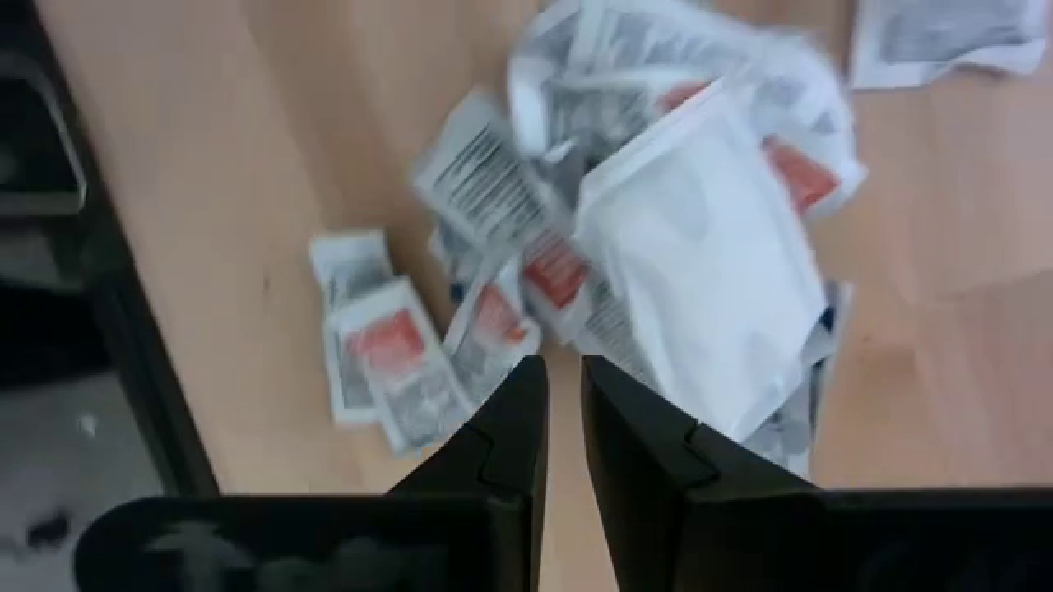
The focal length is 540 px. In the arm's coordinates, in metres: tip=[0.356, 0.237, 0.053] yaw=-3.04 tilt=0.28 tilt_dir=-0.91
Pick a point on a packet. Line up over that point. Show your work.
Packet: at (382, 326)
Spot straight below the gripper: (582, 348)
Gap right in the picture: about -0.060 m
Gap up in the picture: about 0.001 m
Picture right, in the arm's axes = (cos(yaw), sin(yaw)) = (cos(-3.04), sin(-3.04)) = (-0.995, -0.101)
Picture up, in the arm's axes = (-sin(yaw), cos(yaw)) = (0.101, -0.995)
Move = gap right * picture right + gap up * picture up = -0.060 * (-0.995, -0.101) + 0.001 * (0.101, -0.995) = (0.060, 0.005) m
New position = tip + move = (0.356, 0.237) + (0.060, 0.005) = (0.416, 0.242) m
Distance to move = sqrt(0.060^2 + 0.005^2) = 0.060 m
Lined up to begin with (within 0.02 m)? 0.060 >= 0.02, so no
